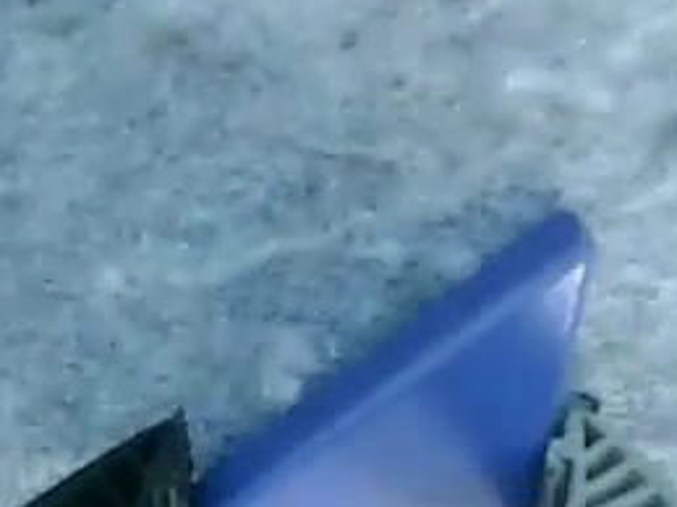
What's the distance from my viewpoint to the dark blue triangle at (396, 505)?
About 4.6 inches.
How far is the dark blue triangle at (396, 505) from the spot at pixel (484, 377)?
About 0.6 inches.
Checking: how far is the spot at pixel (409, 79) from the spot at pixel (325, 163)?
About 0.4 inches.
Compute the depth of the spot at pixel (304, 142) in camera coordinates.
About 4.2 inches.
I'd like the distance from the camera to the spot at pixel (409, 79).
About 4.1 inches.
